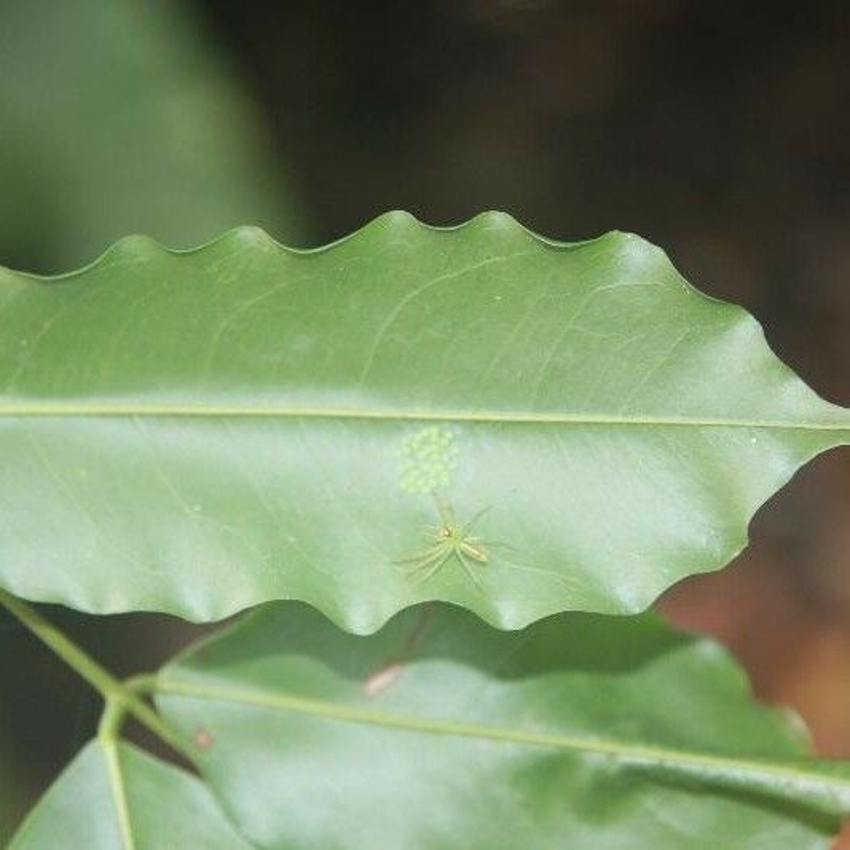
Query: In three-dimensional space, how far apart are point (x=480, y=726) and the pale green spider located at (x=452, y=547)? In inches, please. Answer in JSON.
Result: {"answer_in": 1.7}
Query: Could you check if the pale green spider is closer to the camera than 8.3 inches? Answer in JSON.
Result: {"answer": false}
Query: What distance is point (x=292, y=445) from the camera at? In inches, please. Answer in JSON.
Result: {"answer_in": 11.3}
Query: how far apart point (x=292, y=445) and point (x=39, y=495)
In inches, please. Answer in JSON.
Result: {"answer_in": 1.5}
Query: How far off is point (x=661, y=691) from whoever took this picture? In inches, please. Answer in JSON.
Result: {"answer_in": 12.5}
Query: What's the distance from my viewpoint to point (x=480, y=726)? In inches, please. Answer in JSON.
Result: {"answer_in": 12.2}
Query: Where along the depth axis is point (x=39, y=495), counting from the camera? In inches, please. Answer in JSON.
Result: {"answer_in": 11.6}
